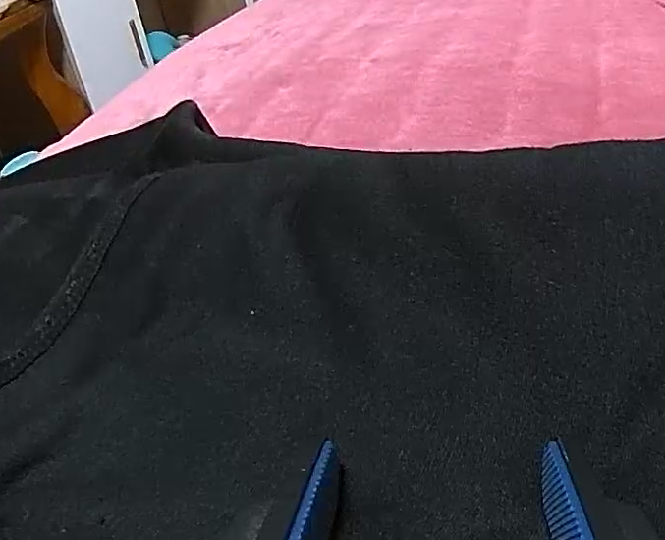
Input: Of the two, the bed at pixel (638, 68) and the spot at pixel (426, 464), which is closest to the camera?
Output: spot at pixel (426, 464)
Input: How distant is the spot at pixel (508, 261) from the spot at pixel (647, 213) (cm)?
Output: 4
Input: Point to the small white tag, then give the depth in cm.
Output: No small white tag in view
